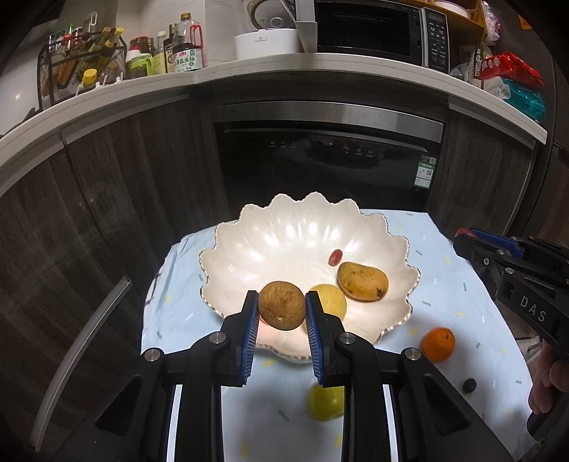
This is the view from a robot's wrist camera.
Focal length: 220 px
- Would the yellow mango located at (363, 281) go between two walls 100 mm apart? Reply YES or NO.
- YES.
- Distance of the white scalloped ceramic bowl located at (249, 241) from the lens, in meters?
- About 0.340 m.
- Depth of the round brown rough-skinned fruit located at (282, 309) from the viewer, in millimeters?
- About 104 mm.
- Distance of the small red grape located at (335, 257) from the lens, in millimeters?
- About 328 mm.
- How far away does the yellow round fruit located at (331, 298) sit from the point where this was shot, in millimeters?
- About 231 mm.
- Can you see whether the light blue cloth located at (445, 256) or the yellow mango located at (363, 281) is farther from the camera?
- The light blue cloth.
